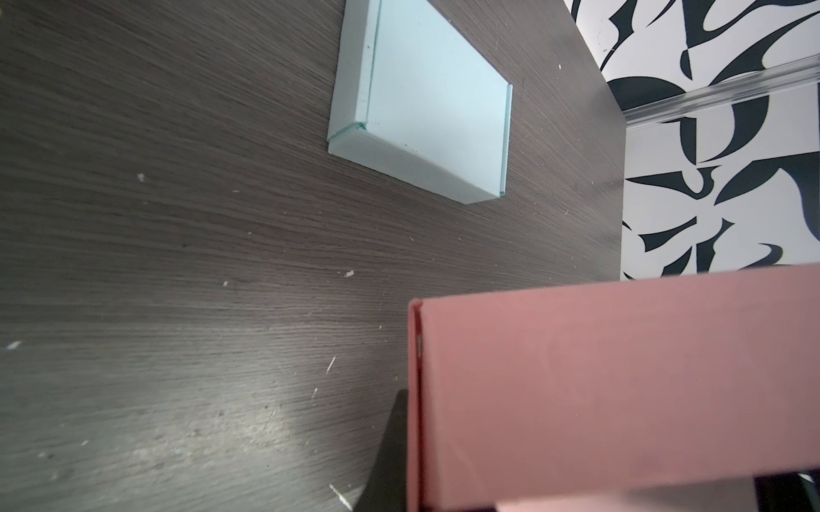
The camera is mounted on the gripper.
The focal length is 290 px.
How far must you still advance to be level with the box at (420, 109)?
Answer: It's 14.6 centimetres.
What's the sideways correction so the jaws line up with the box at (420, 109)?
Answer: 0.2 centimetres right, roughly.
